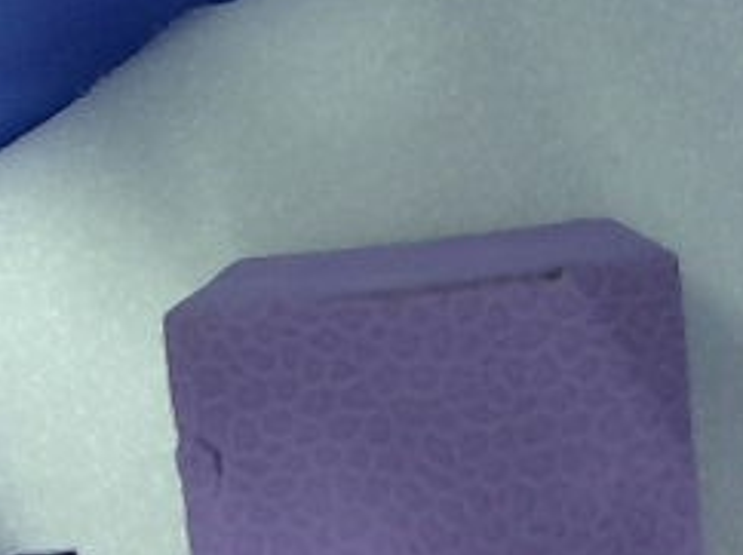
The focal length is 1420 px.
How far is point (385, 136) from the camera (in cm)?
22.4
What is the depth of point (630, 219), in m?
0.222
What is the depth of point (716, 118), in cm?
22.2
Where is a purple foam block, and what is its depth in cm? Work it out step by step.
Location: (440, 461)
Edge pixels: (195, 550), (695, 497)
Size in pixels = sqrt((695 - 195)^2 + (550 - 497)^2) = 503 px
Actual size: about 6.0 cm
Distance = focal length * actual size / size in pixels = 1420 * 6.0 / 503 = 16.9 cm
